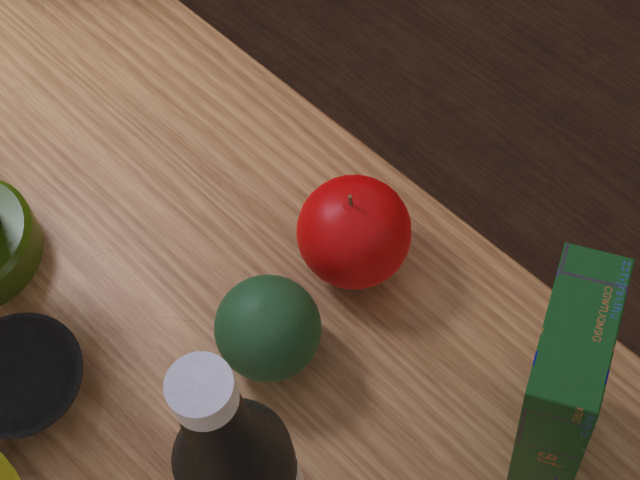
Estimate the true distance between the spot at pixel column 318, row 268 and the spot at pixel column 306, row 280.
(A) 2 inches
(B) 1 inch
A
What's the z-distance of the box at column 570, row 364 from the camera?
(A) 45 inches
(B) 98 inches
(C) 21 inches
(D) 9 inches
C
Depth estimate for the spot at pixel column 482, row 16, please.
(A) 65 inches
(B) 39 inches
A
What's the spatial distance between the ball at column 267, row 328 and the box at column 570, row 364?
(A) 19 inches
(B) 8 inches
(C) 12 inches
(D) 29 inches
B
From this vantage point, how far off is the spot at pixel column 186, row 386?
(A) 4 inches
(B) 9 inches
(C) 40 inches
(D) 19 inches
D
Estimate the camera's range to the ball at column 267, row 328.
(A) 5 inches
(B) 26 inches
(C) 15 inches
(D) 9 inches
B
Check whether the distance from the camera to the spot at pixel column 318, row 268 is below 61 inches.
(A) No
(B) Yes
B
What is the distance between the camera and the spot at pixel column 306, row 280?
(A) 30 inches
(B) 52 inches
A
